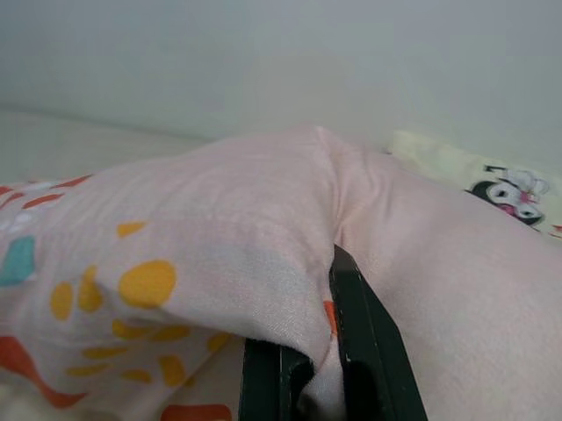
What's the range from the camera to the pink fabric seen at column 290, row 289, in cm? Estimated at 6.8 centimetres.
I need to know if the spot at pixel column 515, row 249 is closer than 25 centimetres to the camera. Yep
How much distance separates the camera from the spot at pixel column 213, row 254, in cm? Somewhere near 7.2 centimetres.
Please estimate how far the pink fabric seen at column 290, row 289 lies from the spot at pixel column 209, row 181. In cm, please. The distance is about 4.3 centimetres.
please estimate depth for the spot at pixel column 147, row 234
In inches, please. That's 3.3 inches.
